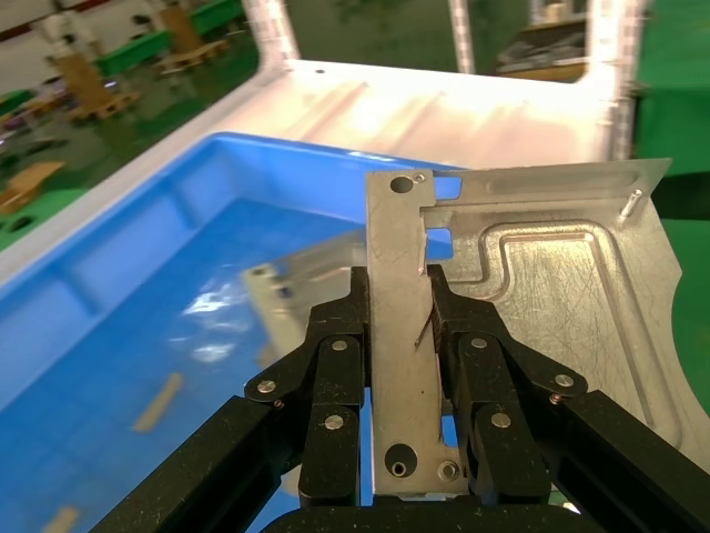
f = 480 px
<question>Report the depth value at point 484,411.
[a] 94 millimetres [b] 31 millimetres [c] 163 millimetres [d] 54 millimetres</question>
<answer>a</answer>
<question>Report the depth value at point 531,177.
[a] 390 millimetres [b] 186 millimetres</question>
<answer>b</answer>
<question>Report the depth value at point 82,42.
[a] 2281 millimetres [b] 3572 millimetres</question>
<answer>b</answer>
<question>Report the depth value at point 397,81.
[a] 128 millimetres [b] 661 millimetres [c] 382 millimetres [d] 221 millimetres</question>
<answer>b</answer>
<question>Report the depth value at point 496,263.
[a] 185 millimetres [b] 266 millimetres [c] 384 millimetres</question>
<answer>a</answer>
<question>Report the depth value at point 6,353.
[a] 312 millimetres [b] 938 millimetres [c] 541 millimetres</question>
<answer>a</answer>
